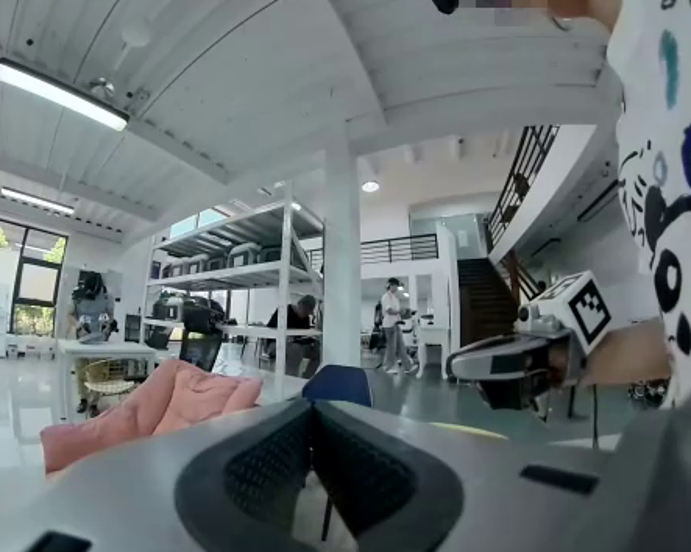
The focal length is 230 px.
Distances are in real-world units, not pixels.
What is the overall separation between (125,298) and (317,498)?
5.34 meters

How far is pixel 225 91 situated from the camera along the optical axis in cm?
151.6

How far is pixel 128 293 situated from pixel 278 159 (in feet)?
14.90

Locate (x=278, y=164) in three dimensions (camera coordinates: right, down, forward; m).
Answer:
(-0.676, -1.185, 2.274)

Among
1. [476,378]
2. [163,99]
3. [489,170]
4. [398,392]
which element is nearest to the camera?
[476,378]

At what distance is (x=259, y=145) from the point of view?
2.24 m

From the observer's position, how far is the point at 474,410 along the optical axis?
2033mm

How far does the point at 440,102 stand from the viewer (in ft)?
5.66

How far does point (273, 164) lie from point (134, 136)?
1.45 meters

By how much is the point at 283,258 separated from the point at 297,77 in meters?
1.47

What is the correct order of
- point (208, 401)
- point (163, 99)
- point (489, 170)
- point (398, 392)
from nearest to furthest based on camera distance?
point (208, 401), point (163, 99), point (398, 392), point (489, 170)

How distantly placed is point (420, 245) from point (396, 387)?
5506 millimetres

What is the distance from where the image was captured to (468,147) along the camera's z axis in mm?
6258

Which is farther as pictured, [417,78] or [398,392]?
[398,392]

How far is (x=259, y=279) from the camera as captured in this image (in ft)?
6.31

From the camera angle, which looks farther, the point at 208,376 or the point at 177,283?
the point at 177,283

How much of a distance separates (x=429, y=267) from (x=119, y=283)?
320.63 inches

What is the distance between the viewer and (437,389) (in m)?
2.85

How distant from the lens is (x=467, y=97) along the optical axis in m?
1.64

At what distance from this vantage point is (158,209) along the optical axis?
128.18 inches

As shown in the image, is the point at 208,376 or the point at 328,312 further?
the point at 328,312

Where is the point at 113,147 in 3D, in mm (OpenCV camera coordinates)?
(-2578, -1540, 1709)

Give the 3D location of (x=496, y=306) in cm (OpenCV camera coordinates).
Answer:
(299.7, 57.4, 434.3)
